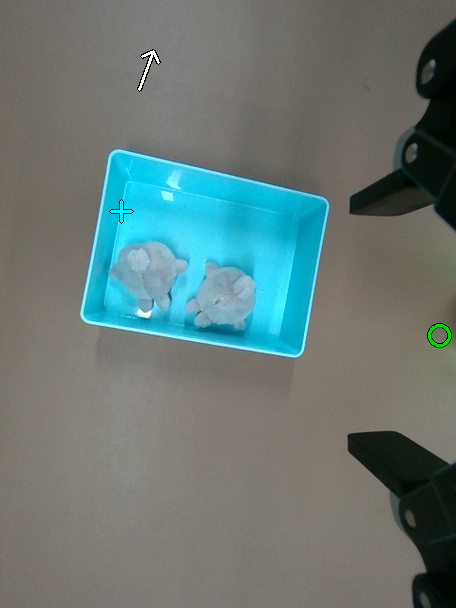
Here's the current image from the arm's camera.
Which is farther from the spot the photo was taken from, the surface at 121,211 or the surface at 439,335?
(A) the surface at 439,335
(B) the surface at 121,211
(A)
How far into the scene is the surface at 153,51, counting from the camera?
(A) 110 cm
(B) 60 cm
(B)
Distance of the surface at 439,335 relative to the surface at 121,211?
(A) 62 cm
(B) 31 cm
(A)
